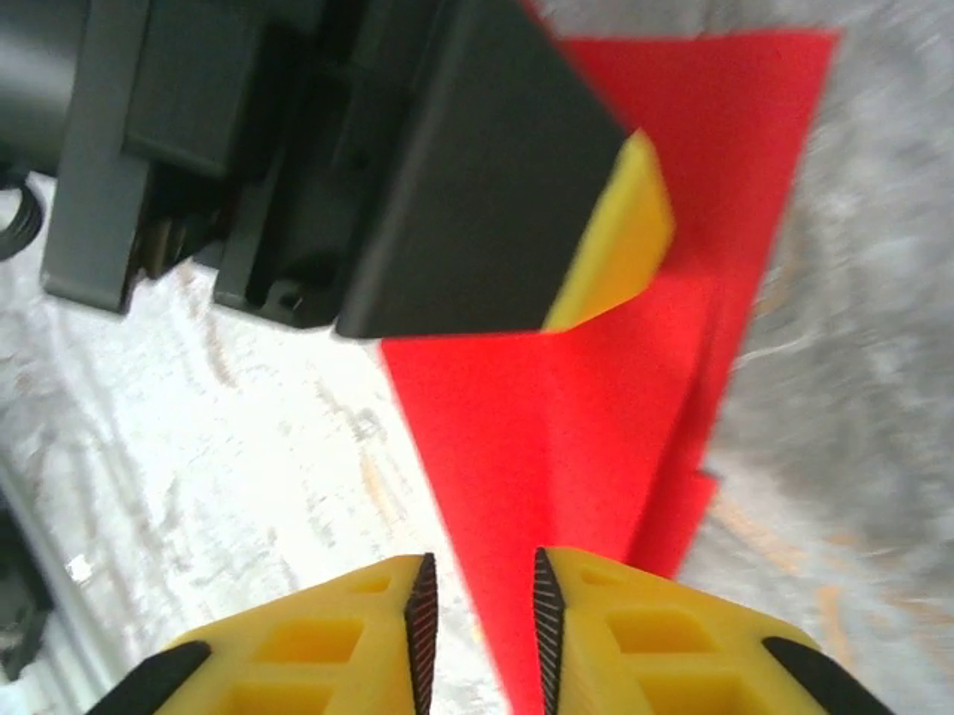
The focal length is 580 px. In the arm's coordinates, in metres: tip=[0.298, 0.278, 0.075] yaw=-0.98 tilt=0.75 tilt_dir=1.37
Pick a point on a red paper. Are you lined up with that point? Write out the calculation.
Red paper: at (564, 440)
Where the gripper would land if lowered vertically: (621, 512)
Offset right in the image ~ -0.015 m
Offset up in the image ~ 0.017 m
Image right, in the arm's axes = (cos(yaw), sin(yaw)) = (cos(-0.98), sin(-0.98)) = (0.557, -0.830)
Image up, in the arm's axes = (-sin(yaw), cos(yaw)) = (0.830, 0.557)
Move = offset right * image right + offset up * image up = -0.015 * (0.557, -0.830) + 0.017 * (0.830, 0.557) = (0.006, 0.022) m
New position = tip + move = (0.298, 0.278) + (0.006, 0.022) = (0.304, 0.300) m
Length of the move = sqrt(0.006**2 + 0.022**2) = 0.023 m
Lined up (within 0.02 m)? 0.023 >= 0.02, so no
